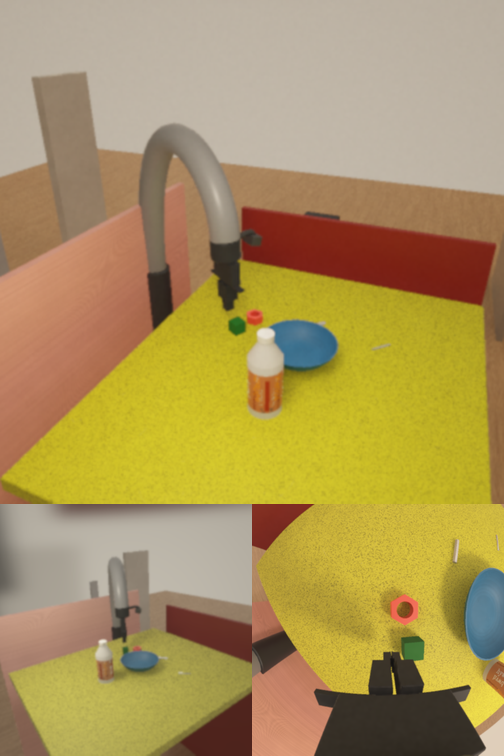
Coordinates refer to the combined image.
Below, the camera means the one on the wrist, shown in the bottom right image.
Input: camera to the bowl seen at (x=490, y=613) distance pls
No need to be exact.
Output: 18cm
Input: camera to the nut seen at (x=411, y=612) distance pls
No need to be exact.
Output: 18cm
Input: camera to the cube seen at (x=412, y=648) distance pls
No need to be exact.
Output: 17cm
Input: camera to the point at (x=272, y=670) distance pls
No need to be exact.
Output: 25cm
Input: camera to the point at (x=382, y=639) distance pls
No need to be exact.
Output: 20cm
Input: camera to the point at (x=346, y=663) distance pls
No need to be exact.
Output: 21cm
